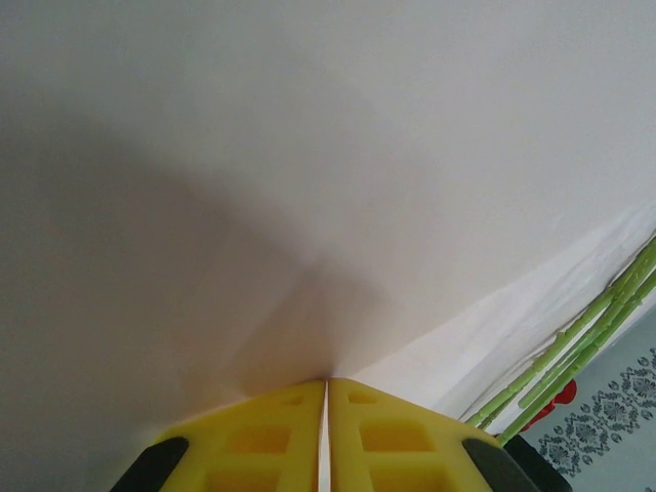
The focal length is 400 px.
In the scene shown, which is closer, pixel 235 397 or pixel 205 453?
pixel 205 453

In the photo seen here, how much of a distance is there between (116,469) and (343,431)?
45 mm

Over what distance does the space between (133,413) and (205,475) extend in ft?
0.06

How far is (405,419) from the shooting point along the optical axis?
7.1 centimetres

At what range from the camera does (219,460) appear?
59mm

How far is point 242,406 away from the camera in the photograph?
0.07 metres

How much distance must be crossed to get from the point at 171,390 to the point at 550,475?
2.109 ft

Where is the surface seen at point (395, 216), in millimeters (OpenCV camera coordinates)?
(12, -5, 68)

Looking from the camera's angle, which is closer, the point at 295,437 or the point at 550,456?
the point at 295,437

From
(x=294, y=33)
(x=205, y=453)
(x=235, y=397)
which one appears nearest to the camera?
(x=294, y=33)

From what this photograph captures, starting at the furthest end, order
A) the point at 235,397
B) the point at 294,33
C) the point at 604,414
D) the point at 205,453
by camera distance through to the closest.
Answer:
the point at 604,414
the point at 235,397
the point at 205,453
the point at 294,33

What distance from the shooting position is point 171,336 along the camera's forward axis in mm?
59

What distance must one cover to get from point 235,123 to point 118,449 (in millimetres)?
63

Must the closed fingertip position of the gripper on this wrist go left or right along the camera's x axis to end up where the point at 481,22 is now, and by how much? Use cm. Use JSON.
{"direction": "right", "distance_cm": 1.9}

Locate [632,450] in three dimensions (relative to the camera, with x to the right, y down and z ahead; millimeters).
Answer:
(496, 320, 635)

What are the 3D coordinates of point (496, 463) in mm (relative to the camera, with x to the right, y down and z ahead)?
(25, 31, 58)

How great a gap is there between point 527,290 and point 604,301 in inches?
4.24

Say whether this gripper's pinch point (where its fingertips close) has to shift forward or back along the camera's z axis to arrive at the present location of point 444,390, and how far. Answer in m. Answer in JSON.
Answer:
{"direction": "forward", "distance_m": 0.075}

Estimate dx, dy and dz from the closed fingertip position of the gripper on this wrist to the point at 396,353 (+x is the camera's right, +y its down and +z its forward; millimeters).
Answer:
(20, -5, 20)

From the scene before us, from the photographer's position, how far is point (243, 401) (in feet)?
0.26

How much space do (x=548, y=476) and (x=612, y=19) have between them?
0.64 metres

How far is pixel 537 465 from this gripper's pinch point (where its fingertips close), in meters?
0.60

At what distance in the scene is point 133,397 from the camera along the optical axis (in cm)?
6.3

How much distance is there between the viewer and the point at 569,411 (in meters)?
0.69

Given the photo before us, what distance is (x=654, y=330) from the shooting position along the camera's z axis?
25.49 inches

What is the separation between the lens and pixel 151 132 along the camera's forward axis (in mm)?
39

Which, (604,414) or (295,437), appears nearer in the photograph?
(295,437)
